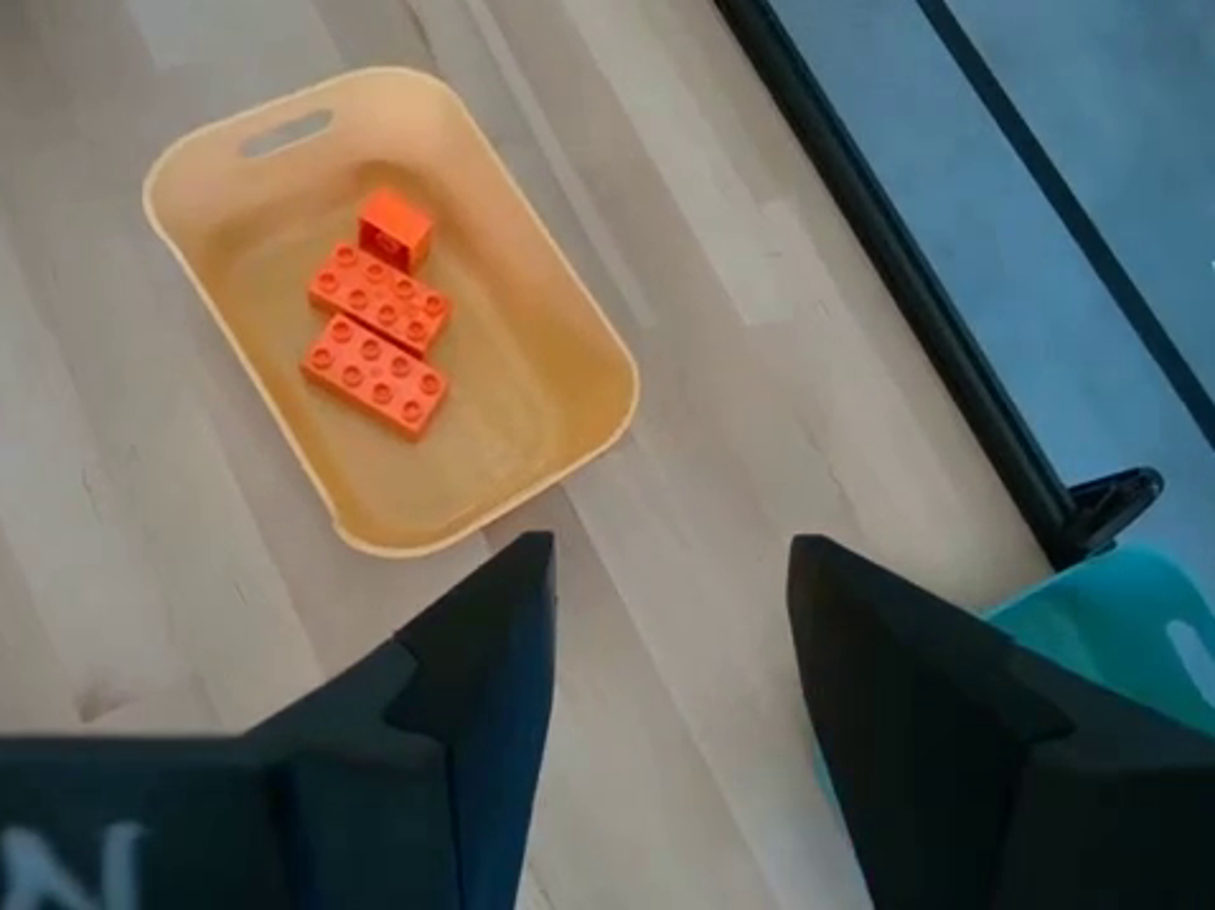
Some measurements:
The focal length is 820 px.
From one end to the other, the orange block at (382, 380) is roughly 0.065 metres.
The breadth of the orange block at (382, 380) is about 0.034 metres.
